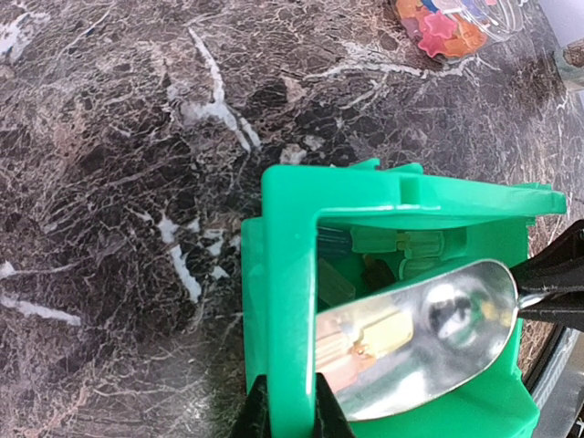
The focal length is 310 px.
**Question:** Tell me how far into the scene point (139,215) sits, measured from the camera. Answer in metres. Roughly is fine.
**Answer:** 0.12 metres

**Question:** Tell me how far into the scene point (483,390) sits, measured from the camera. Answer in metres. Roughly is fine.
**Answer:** 0.14 metres

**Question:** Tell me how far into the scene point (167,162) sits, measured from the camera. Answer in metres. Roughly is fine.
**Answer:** 0.13 metres

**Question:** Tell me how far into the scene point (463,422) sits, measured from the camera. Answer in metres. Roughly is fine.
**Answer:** 0.11 metres

